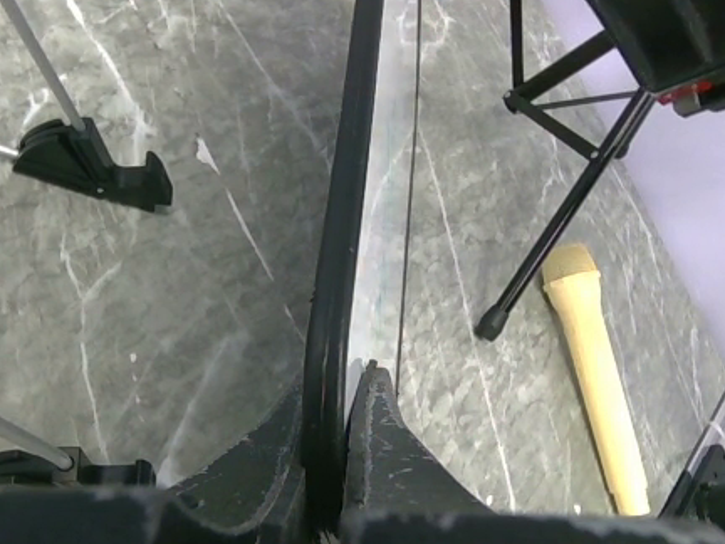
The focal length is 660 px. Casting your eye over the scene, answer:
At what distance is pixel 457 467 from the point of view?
43.9 centimetres

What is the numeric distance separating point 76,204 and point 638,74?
0.265m

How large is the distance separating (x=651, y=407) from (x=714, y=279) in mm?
278

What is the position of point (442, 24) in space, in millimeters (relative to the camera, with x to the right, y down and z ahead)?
(77, -239, 646)

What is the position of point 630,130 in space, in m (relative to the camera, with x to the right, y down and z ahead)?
(0.201, -0.106, 0.496)

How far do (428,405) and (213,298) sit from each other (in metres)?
0.168

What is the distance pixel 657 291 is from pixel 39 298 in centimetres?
67.2

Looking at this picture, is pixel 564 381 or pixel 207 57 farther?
pixel 564 381

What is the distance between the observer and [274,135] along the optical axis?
1.446 ft

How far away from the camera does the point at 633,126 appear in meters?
0.498

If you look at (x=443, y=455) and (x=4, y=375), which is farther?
(x=443, y=455)

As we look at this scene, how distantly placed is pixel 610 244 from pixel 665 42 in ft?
1.668

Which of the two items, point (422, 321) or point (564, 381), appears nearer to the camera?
point (422, 321)

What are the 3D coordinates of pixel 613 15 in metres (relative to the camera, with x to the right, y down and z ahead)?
(0.089, -0.091, 0.237)

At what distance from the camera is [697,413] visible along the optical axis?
2.349 feet

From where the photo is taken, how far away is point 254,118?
0.434 metres

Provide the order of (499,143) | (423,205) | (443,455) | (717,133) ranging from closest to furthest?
(443,455), (423,205), (499,143), (717,133)

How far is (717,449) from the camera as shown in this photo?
2.313 ft

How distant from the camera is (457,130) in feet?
1.950

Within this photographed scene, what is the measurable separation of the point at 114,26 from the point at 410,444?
14.51 inches

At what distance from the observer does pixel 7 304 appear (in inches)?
11.48

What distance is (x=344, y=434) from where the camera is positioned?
0.102m

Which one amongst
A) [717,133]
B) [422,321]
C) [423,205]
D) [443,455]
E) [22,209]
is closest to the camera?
[22,209]
